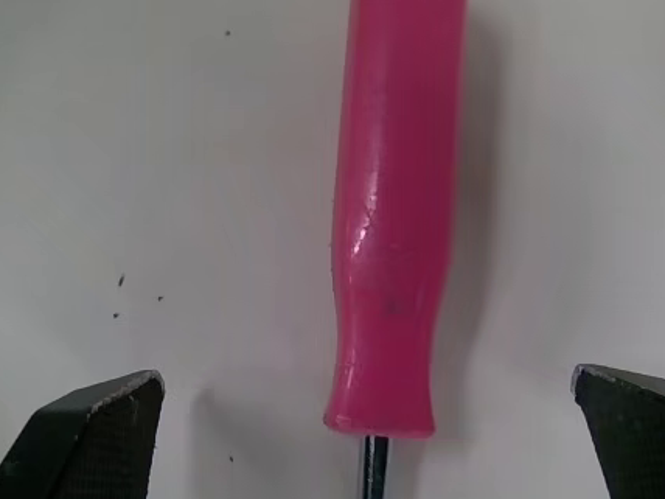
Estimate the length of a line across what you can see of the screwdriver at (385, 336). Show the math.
True size ≈ 1.6 cm
Edge pixels: (338, 334), (433, 340)
Apparent size = sqrt((433 - 338)^2 + (340 - 334)^2) = 95 px
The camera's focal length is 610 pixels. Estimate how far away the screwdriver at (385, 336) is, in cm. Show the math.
Depth = focal length * true size / apparent size = 610 * 1.6 / 95 = 10.3 cm
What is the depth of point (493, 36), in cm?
11.7
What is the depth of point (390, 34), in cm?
9.7
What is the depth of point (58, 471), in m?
0.064
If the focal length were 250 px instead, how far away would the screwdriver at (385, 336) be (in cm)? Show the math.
Depth = focal length * true size / apparent size = 250 * 1.6 / 95 = 4.2 cm
